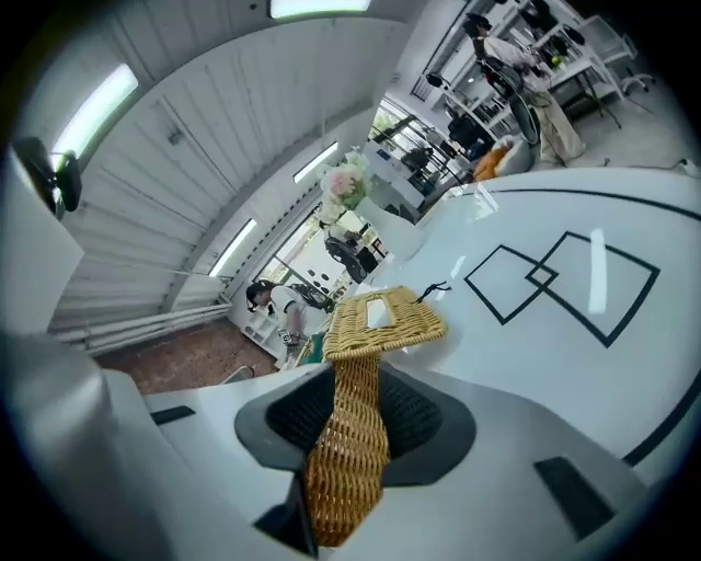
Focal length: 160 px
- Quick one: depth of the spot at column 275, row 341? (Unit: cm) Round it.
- Around 375 cm.
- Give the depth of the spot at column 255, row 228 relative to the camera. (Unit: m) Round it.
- Around 3.22 m.
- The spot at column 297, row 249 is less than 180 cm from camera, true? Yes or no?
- No.
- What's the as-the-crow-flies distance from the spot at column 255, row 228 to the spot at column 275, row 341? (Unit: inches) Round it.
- Around 107 in.
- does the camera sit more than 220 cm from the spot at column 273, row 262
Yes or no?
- Yes.
